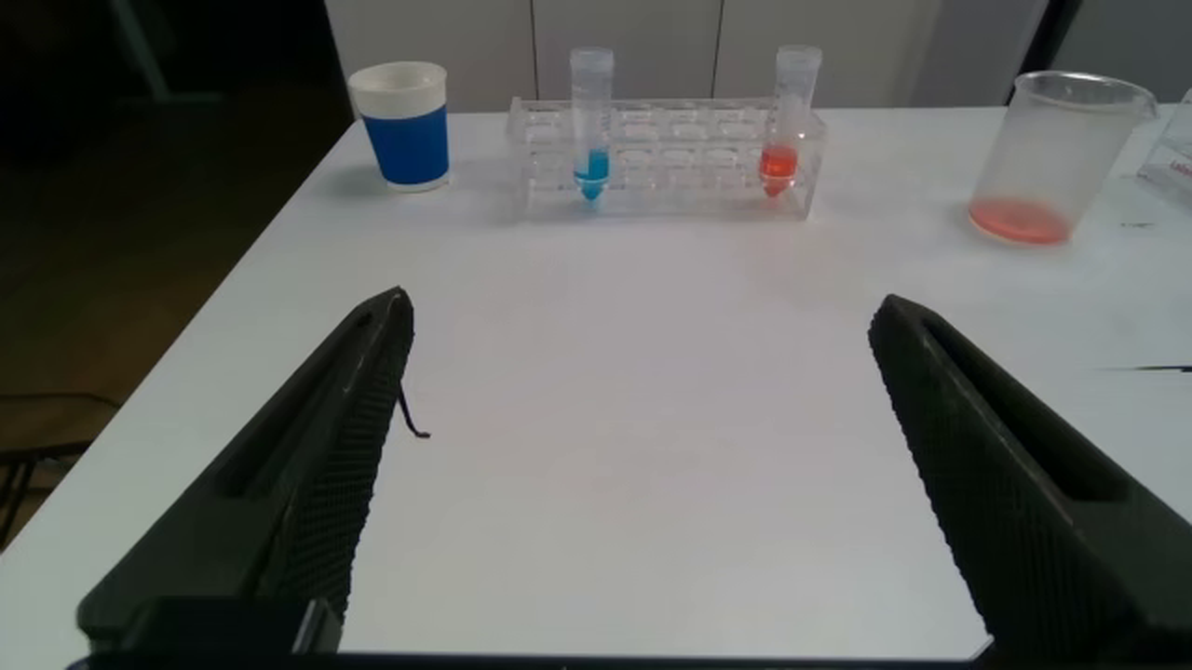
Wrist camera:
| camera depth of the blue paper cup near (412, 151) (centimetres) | 50 |
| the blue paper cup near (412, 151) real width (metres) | 0.06 |
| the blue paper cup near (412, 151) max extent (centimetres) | 11 |
